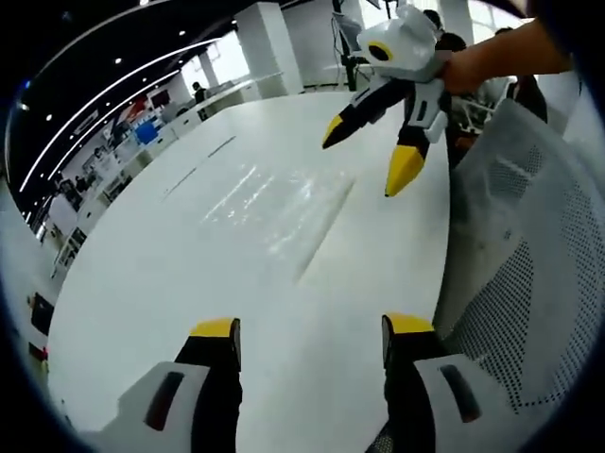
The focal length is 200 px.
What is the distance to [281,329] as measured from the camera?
6.73 inches

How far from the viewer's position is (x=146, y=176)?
623 mm

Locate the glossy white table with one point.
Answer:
(132, 283)

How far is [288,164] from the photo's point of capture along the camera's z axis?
35.6 cm

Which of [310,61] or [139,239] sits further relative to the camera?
[310,61]

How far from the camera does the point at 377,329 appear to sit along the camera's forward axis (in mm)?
152

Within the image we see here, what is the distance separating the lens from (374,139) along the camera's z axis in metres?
0.359

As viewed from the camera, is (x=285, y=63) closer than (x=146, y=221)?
No

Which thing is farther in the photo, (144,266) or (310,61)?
(310,61)

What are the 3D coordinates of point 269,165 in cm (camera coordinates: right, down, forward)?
(-7.3, -11.9, 36.9)

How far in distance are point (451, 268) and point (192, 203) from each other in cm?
44.2

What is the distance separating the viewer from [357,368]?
13.3 cm

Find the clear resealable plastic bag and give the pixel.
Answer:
[284, 209]

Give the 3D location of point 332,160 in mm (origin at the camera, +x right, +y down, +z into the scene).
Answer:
(42, -116, 334)

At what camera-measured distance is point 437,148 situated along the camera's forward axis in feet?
1.000

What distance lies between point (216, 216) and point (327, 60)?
15.778 ft

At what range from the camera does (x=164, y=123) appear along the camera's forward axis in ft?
9.726

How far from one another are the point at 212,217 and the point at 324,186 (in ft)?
0.621

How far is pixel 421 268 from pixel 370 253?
5.8 centimetres
